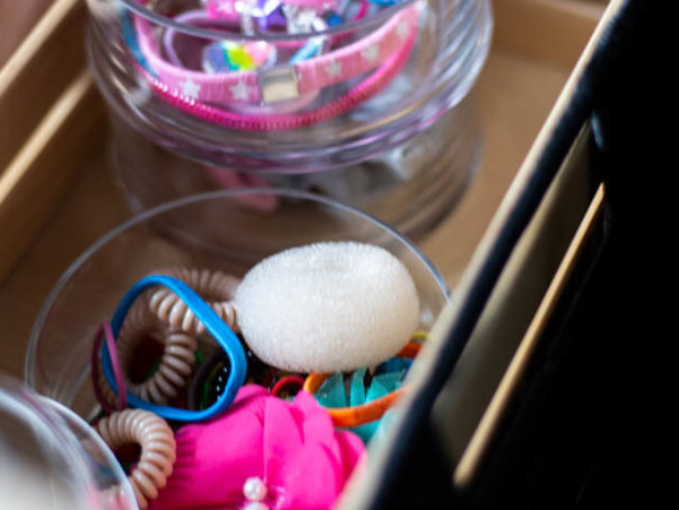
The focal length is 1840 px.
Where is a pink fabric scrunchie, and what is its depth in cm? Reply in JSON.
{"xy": [263, 457], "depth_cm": 55.1}
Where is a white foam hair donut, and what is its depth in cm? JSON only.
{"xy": [328, 307], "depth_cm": 55.8}
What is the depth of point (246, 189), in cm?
63.0
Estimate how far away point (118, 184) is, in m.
0.66
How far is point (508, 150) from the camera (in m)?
0.66
